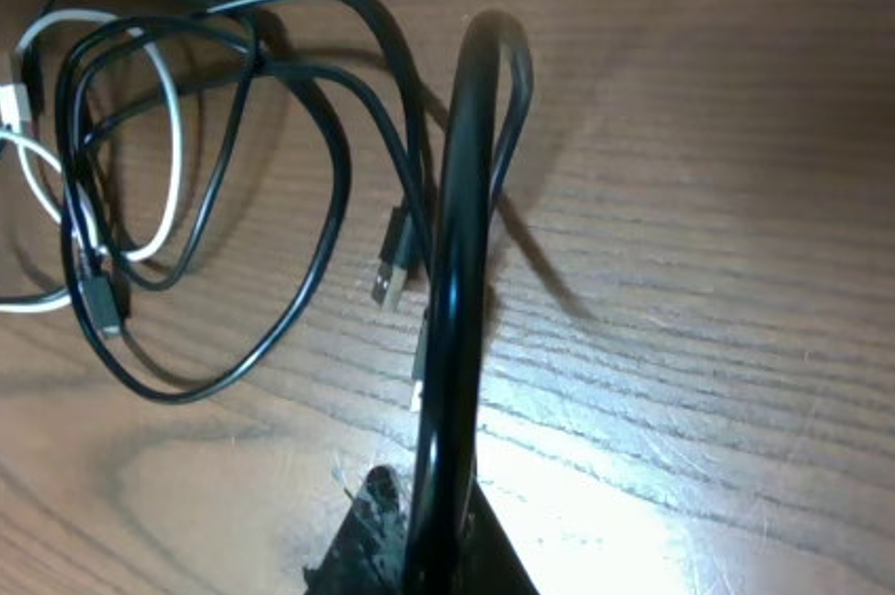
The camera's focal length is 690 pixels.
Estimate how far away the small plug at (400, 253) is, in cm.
21.5
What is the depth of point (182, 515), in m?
0.257
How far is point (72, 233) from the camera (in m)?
0.255
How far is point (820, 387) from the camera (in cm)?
16.1
